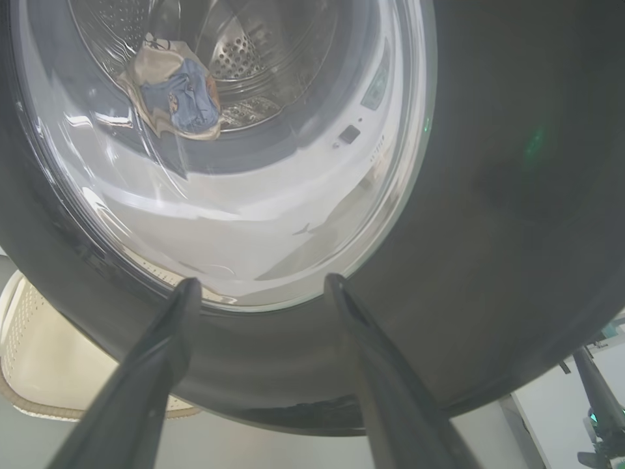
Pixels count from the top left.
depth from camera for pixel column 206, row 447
Approximately 51.1 cm
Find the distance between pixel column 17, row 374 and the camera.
Approximately 38.3 cm
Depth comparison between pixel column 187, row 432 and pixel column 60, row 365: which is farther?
Pixel column 187, row 432
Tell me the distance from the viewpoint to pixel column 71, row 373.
Approximately 43.7 cm
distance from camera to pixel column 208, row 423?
Approximately 53.5 cm
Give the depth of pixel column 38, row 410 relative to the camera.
Approximately 29.0 cm
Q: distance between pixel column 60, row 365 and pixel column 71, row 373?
Approximately 2.2 cm
